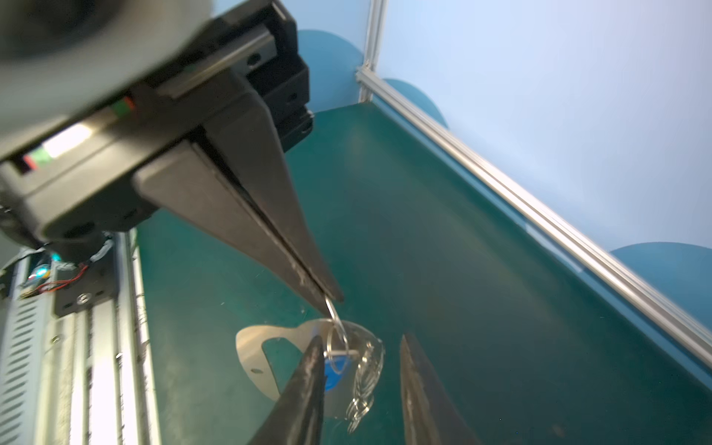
### Distance between the spot at x=88, y=280 and the spot at x=526, y=265 please
[A] 76.6 cm
[B] 23.6 cm
[C] 42.5 cm
A

### ok so the spot at x=626, y=240 and the spot at x=88, y=280, which one is further away from the camera in this shot
[A] the spot at x=626, y=240
[B] the spot at x=88, y=280
A

### Which of these two is further from the camera: the spot at x=569, y=185, the spot at x=165, y=132?
[A] the spot at x=165, y=132
[B] the spot at x=569, y=185
B

### Give me the depth of the spot at x=263, y=106.
[A] 11.5 cm
[B] 8.0 cm
[C] 5.6 cm
B

### Need depth of the spot at x=261, y=52 from the camera.
[A] 8.9 cm
[B] 4.4 cm
A

### How far into the scene is the spot at x=526, y=265, counting from the camera?
[A] 51.1 cm
[B] 30.6 cm
A

